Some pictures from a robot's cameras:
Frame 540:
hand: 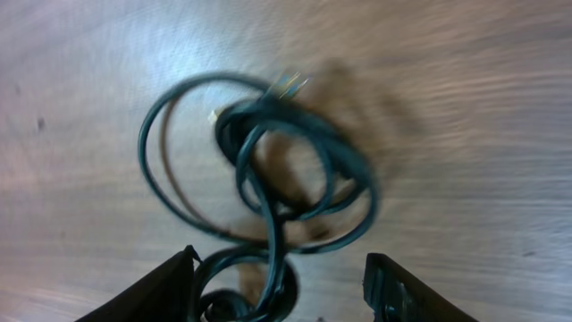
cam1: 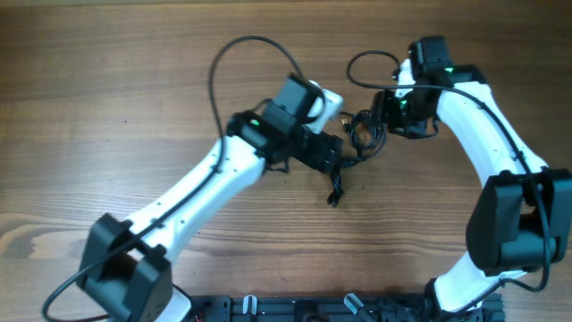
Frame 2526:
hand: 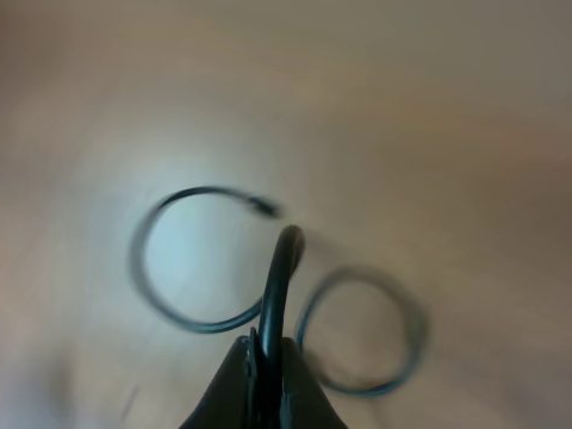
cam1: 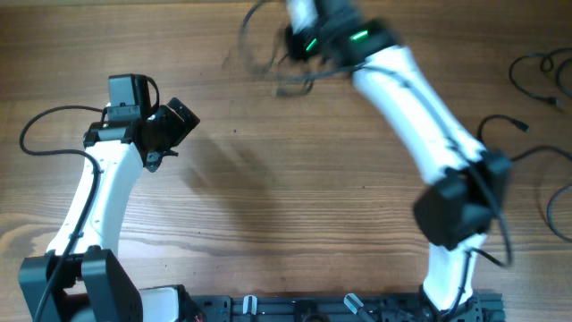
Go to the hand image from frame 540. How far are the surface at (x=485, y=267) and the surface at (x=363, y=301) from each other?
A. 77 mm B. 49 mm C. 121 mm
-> A
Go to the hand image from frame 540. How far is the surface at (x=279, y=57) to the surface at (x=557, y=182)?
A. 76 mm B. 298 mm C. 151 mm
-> C
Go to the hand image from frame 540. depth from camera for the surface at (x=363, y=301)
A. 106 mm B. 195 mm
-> B
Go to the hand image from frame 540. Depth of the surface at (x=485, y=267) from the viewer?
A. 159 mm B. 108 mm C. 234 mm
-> A
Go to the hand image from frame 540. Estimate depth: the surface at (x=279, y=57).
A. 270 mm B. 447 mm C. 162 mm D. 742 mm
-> C
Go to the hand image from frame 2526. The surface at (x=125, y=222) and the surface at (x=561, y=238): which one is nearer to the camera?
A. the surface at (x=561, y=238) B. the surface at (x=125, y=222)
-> A
